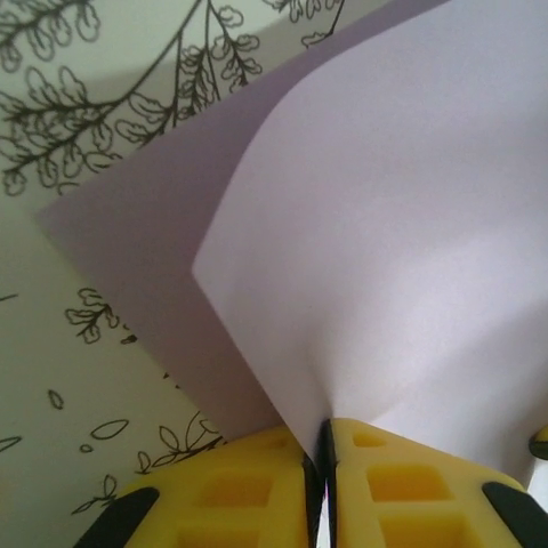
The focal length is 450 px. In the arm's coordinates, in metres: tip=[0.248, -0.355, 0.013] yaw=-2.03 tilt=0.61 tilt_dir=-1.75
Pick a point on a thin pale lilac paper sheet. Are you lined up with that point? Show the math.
Thin pale lilac paper sheet: pixel (393, 262)
Going straight down, the gripper lands at: (318, 437)
Error right in the picture: about 0.017 m
Error up in the picture: about 0.035 m
Picture right, in the arm's axes = (cos(yaw), sin(yaw)) = (cos(-2.03), sin(-2.03)) = (-0.443, -0.896)
Picture up, in the arm's axes = (-sin(yaw), cos(yaw)) = (0.896, -0.443)
Move = error right * picture right + error up * picture up = 0.017 * (-0.443, -0.896) + 0.035 * (0.896, -0.443) = (0.024, -0.031) m
New position = tip + move = (0.248, -0.355) + (0.024, -0.031) = (0.272, -0.386) m
Distance to move = sqrt(0.024^2 + (-0.031)^2) = 0.039 m
Lined up (within 0.02 m)? 0.039 >= 0.02, so no
